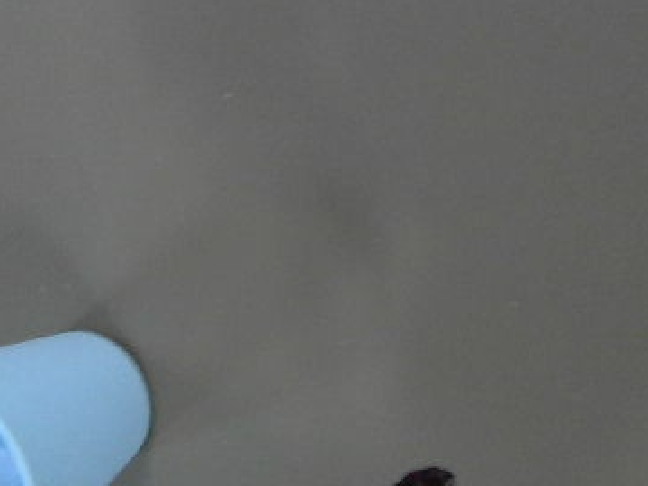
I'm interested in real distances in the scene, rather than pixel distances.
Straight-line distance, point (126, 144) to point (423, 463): 16 centimetres.
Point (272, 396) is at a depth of 31 centimetres.
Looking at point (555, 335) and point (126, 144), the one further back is point (126, 144).
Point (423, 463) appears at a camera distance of 30 centimetres.
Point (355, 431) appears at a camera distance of 31 centimetres.
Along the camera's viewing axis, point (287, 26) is 29 centimetres out.
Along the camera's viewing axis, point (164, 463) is 34 centimetres out.
